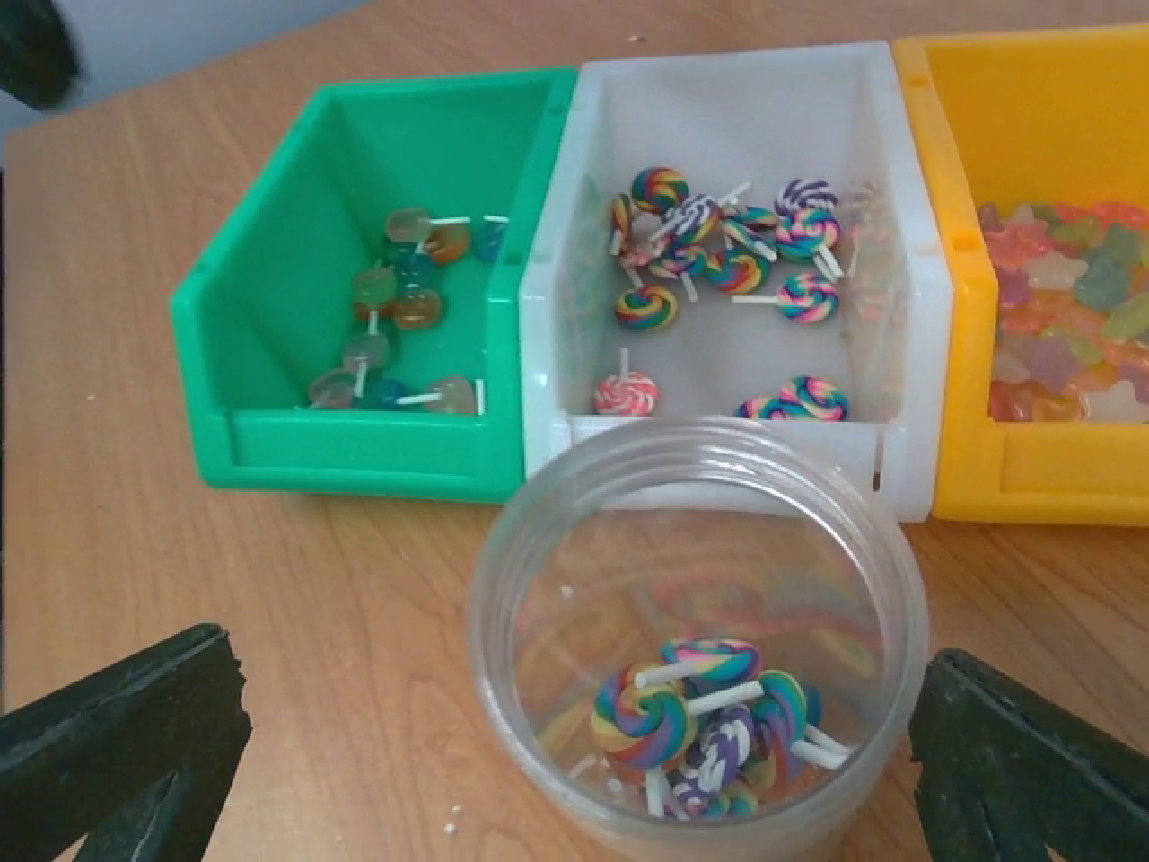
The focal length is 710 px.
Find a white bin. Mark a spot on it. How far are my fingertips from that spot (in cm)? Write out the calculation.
Where the fingertips would meet: at (583, 679), depth ≈ 9.5 cm
White bin: at (767, 117), depth ≈ 28.6 cm
Forward = object depth − fingertip depth = 28.6 − 9.5 = 19.1 cm
Right of the fingertips ≈ 7.7 cm
Down from the fingertips ≈ -16.1 cm
Straight-line distance = √(forward² + right² + down²) = √(19.1² + 7.7² + (-16.1)²) = 26.1 cm
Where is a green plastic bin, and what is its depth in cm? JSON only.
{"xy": [440, 144], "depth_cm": 31.6}
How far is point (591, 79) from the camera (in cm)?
28.2
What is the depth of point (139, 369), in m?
0.336
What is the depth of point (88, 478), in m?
0.298
